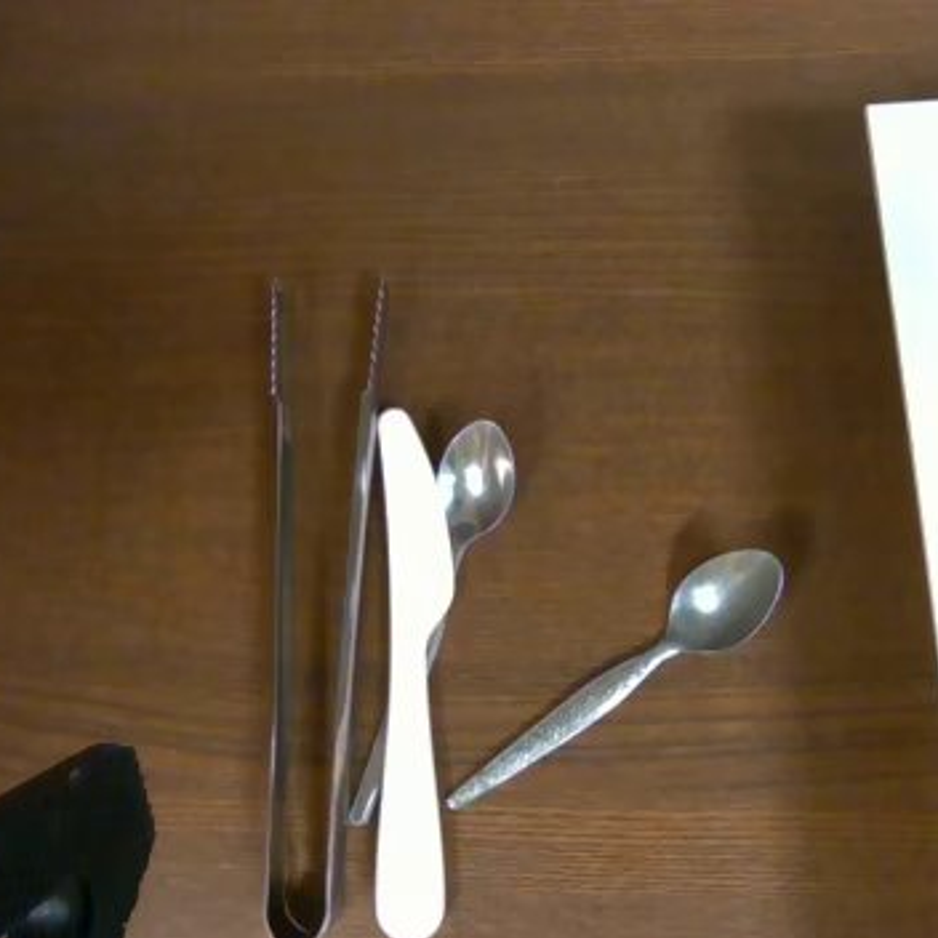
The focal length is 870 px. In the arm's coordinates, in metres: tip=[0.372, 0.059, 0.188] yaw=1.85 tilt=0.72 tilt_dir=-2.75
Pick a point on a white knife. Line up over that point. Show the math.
White knife: at (419, 550)
Spot straight below the gripper: (614, 736)
Error right in the picture ≈ -0.067 m
Error up in the picture ≈ 0.061 m
Picture right, in the arm's axes = (cos(yaw), sin(yaw)) = (cos(1.85), sin(1.85)) = (-0.276, 0.961)
Picture up, in the arm's axes = (-sin(yaw), cos(yaw)) = (-0.961, -0.276)
Move = error right × picture right + error up × picture up = -0.067 × (-0.276, 0.961) + 0.061 × (-0.961, -0.276) = (-0.040, -0.081) m
New position = tip + move = (0.372, 0.059) + (-0.040, -0.081) = (0.332, -0.022) m
Length of the move = √((-0.040)² + (-0.081)²) = 0.090 m
Lined up before the move (within 0.02 m)? 0.090 ≥ 0.02, so no
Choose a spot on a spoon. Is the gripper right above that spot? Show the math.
Spoon: at (728, 590)
Spot straight below the gripper: (614, 736)
Error right in the picture ≈ 0.037 m
Error up in the picture ≈ 0.046 m
Picture right, in the arm's axes = (cos(yaw), sin(yaw)) = (cos(1.85), sin(1.85)) = (-0.276, 0.961)
Picture up, in the arm's axes = (-sin(yaw), cos(yaw)) = (-0.961, -0.276)
Move = error right × picture right + error up × picture up = 0.037 × (-0.276, 0.961) + 0.046 × (-0.961, -0.276) = (-0.054, 0.023) m
New position = tip + move = (0.372, 0.059) + (-0.054, 0.023) = (0.318, 0.082) m
Length of the move = √((-0.054)² + 0.023²) = 0.059 m
Lined up (within 0.02 m)? 0.059 ≥ 0.02, so no
